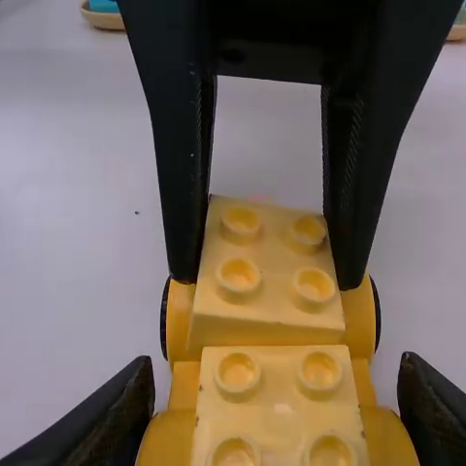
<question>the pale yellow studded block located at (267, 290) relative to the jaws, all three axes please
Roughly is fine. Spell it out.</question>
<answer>Left by zero inches / up by one inch / forward by zero inches</answer>
